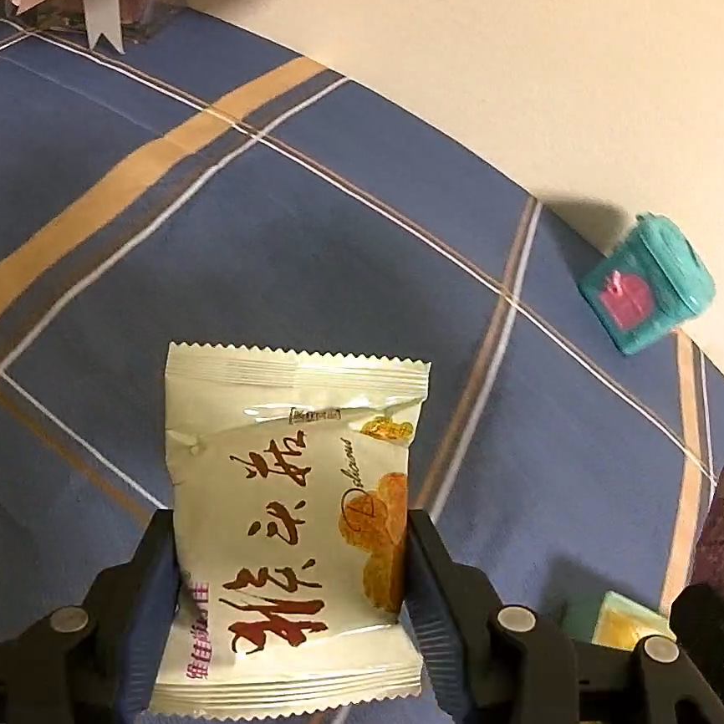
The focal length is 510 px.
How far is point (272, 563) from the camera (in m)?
0.10
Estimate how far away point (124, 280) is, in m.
0.23
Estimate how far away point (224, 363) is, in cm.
11.5
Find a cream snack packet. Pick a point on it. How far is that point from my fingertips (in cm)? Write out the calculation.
Where the fingertips would meet: pixel (285, 525), depth ≈ 13.1 cm
Cream snack packet: pixel (286, 449), depth ≈ 10.6 cm
Forward = object depth − fingertip depth = 10.6 − 13.1 = -2.5 cm
Right of the fingertips ≈ 0.0 cm
Down from the fingertips ≈ -2.3 cm
Straight-line distance = √(forward² + right² + down²) = √((-2.5)² + 0.0² + (-2.3)²) = 3.4 cm
